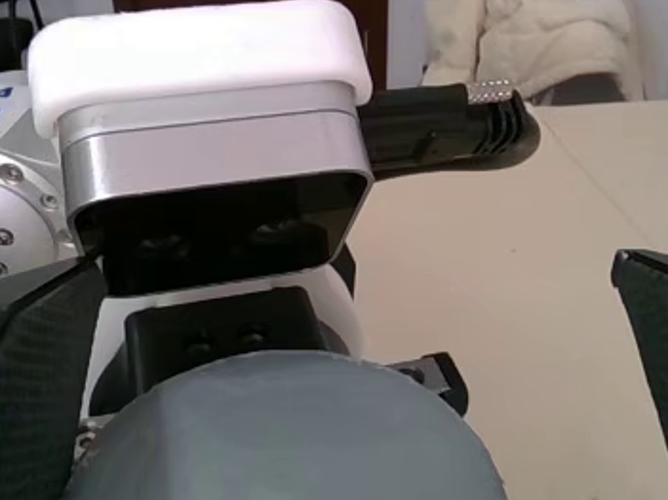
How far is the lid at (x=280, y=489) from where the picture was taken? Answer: around 7.5 centimetres
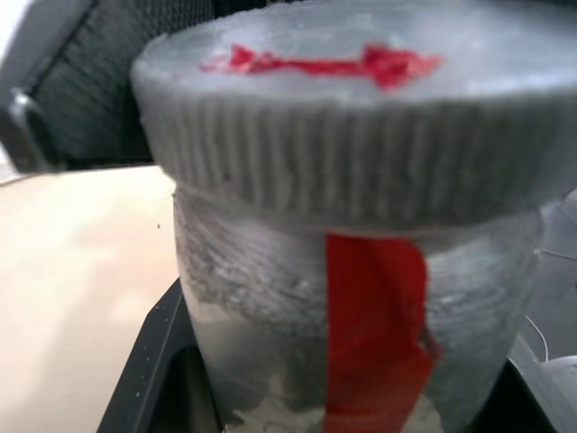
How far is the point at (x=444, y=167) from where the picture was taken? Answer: around 4.9 centimetres
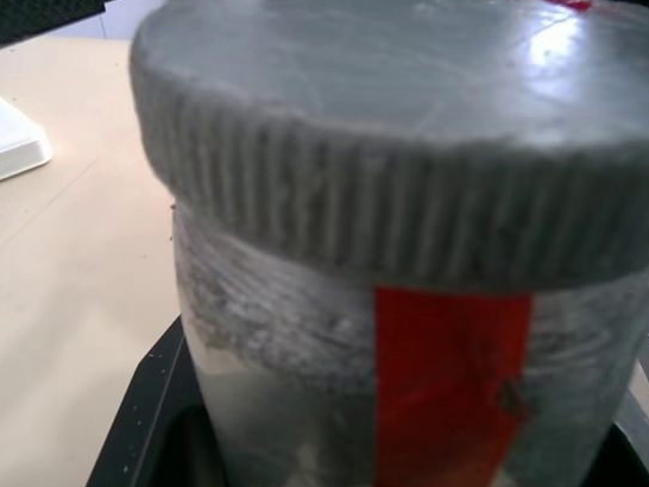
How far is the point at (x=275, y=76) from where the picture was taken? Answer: around 5.1 centimetres
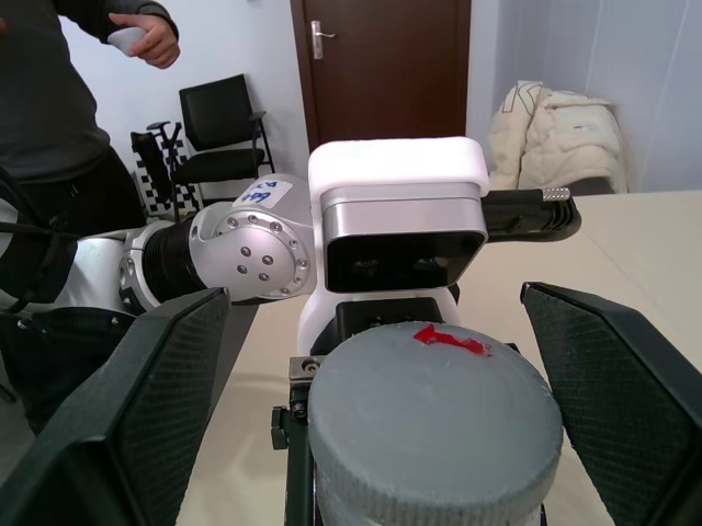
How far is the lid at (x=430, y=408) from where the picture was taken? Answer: around 7.5 centimetres
